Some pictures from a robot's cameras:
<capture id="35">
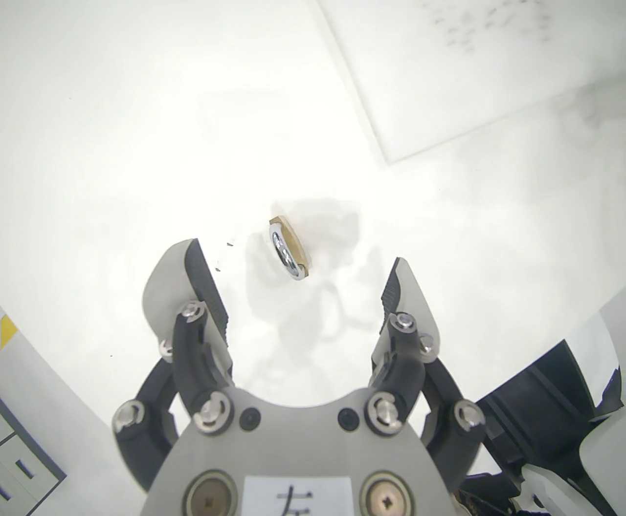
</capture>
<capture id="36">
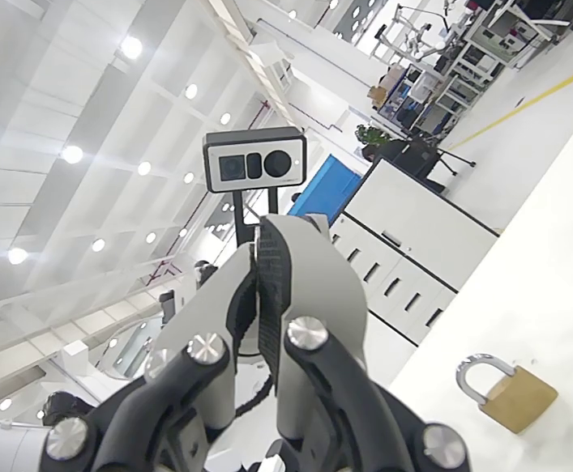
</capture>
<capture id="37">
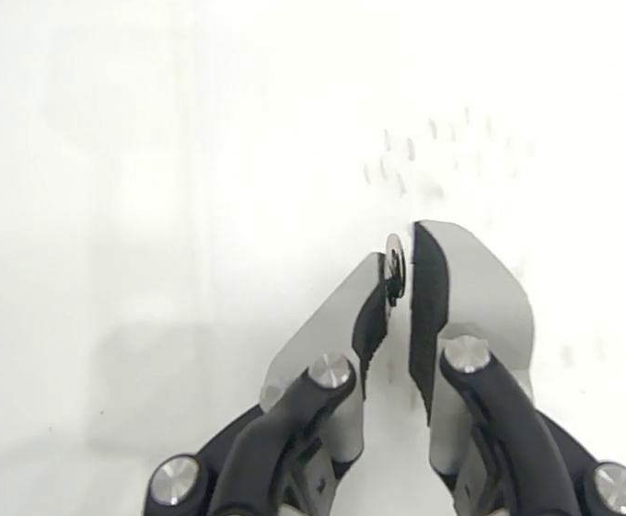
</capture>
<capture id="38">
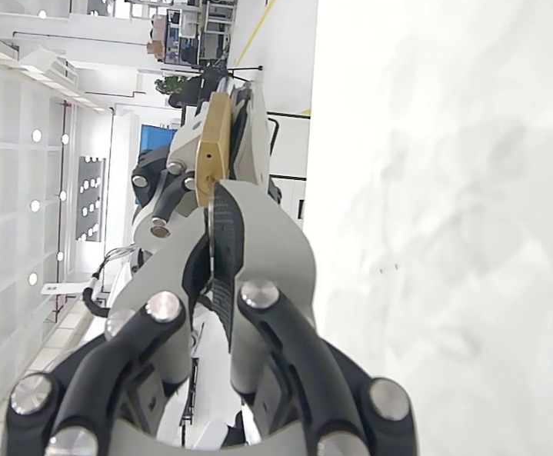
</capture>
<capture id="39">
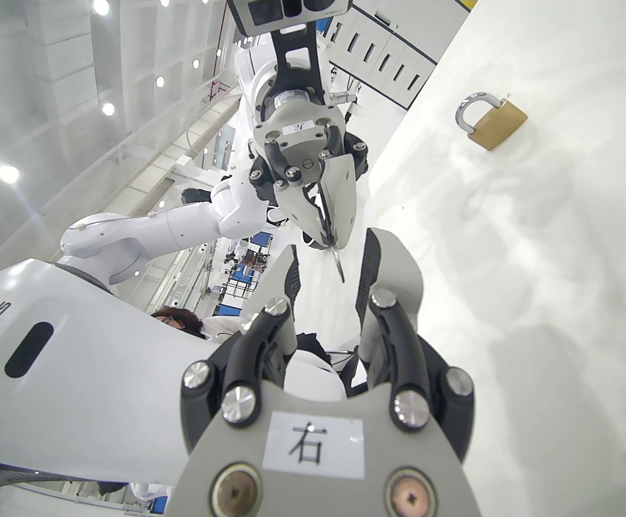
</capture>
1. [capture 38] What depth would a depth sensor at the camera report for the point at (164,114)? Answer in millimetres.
It's roughly 6329 mm from the lens.
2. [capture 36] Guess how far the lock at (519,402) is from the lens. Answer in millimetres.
It's roughly 294 mm from the lens.
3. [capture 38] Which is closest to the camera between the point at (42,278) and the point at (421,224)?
It's the point at (421,224).
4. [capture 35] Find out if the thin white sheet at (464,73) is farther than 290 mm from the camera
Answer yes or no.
no
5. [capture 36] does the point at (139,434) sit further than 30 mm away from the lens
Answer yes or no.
yes
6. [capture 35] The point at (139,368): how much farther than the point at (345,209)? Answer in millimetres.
Looks like 31 mm.
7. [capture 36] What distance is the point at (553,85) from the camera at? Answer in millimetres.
I'd estimate 3474 mm.
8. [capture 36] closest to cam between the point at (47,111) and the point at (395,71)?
the point at (47,111)
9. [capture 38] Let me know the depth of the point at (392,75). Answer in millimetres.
Approximately 332 mm.
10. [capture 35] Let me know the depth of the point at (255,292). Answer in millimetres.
I'd estimate 196 mm.
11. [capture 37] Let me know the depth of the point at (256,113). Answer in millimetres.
I'd estimate 156 mm.
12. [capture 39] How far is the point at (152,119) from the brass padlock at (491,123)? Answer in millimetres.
Roughly 6054 mm in a straight line.
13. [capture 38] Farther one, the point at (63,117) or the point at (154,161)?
I think the point at (63,117).
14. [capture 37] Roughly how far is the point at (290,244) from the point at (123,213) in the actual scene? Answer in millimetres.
Just about 55 mm.
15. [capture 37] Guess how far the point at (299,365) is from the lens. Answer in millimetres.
It's roughly 85 mm from the lens.
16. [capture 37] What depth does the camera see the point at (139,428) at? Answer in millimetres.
The point at (139,428) sits about 139 mm away.
